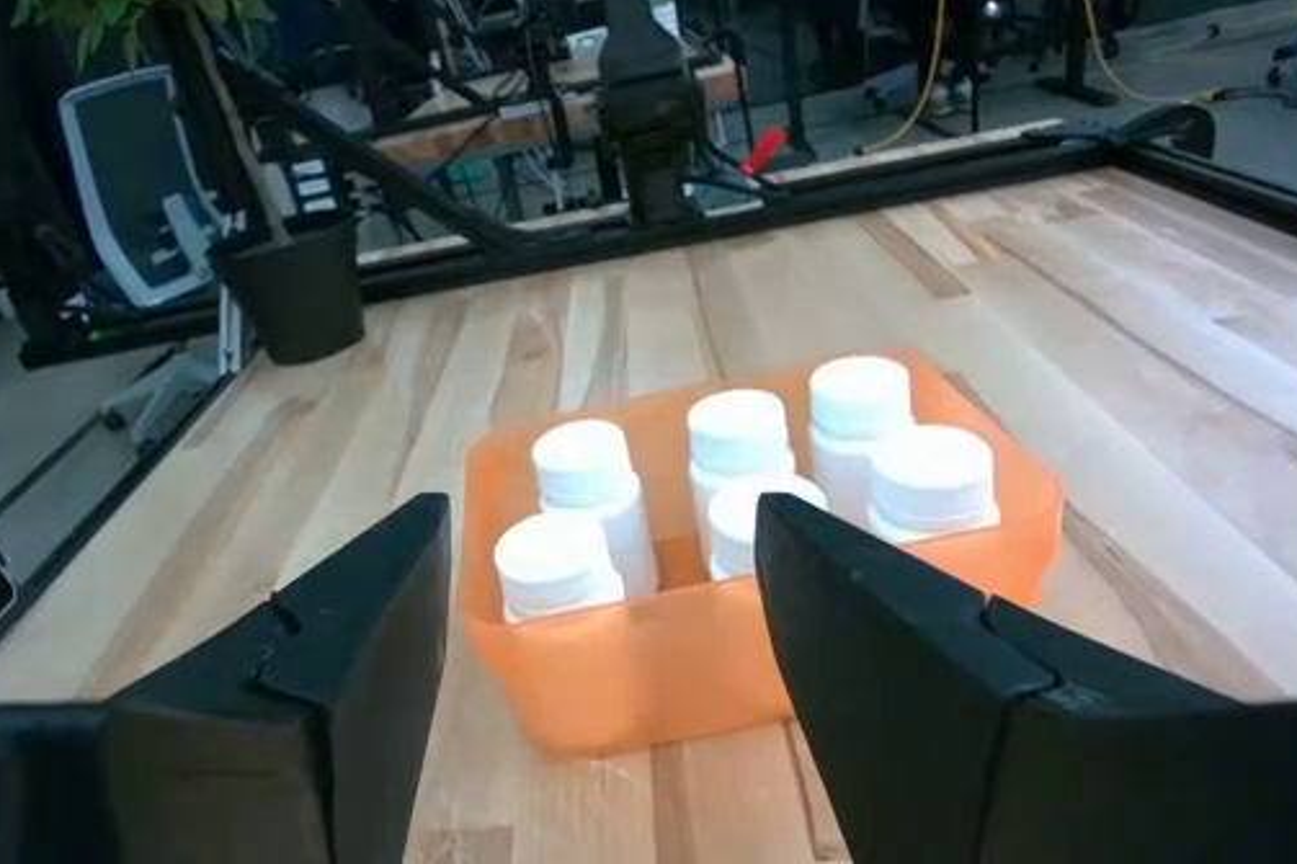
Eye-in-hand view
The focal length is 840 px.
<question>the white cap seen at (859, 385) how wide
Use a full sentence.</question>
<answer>The white cap seen at (859, 385) is roughly 3.1 cm across.</answer>
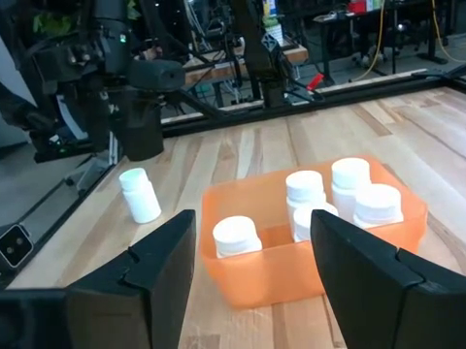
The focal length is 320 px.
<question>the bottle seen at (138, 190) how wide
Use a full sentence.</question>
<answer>The bottle seen at (138, 190) is roughly 3.9 cm across.</answer>
